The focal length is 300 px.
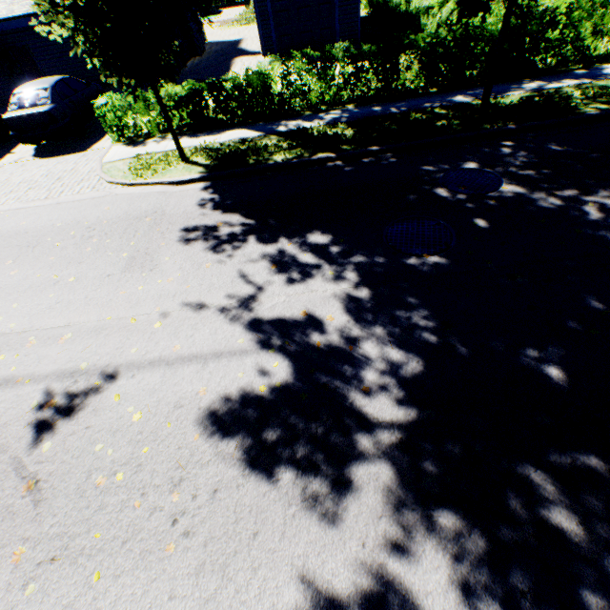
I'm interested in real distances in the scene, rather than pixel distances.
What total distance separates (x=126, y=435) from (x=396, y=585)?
3.10 metres

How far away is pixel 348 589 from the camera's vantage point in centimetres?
245

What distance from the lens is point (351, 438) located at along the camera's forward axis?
126 inches

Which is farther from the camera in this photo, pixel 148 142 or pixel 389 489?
pixel 148 142

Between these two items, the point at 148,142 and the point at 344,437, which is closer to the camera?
the point at 344,437

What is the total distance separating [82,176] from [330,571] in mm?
10770

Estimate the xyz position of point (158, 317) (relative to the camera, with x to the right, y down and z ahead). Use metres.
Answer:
(-2.26, 0.20, 4.71)

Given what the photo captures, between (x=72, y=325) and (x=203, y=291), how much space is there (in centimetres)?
210

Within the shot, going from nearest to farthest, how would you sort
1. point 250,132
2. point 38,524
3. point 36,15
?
point 38,524 < point 250,132 < point 36,15

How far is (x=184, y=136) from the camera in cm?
973

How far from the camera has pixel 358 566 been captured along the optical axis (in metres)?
2.53

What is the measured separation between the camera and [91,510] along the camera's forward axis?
3.06 metres

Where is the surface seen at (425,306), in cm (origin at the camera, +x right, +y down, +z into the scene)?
(166, 2, 421)

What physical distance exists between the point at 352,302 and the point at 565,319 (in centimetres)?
265

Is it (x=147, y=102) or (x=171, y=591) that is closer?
(x=171, y=591)

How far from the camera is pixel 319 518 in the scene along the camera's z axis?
278cm

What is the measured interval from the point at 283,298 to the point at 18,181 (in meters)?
9.96

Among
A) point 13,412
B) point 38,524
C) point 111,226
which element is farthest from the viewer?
point 111,226

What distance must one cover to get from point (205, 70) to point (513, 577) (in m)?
21.8

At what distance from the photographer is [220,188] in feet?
24.1

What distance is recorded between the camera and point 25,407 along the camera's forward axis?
3.97 meters

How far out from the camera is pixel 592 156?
6.20 m

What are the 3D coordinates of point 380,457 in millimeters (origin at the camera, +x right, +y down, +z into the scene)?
(756, 1525, 3041)
